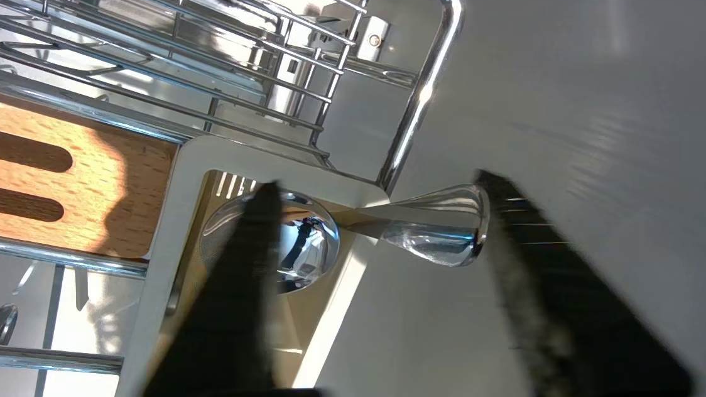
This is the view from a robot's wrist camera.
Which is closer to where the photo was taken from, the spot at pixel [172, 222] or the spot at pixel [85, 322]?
The spot at pixel [172, 222]
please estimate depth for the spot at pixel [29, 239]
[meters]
0.131 m
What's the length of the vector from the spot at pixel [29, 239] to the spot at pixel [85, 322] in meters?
0.806 m
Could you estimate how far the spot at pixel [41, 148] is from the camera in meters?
0.123 m
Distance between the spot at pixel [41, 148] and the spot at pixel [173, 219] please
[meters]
0.044 m
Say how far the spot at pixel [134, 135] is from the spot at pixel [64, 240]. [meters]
0.043 m
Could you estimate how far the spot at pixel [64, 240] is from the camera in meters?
0.134 m
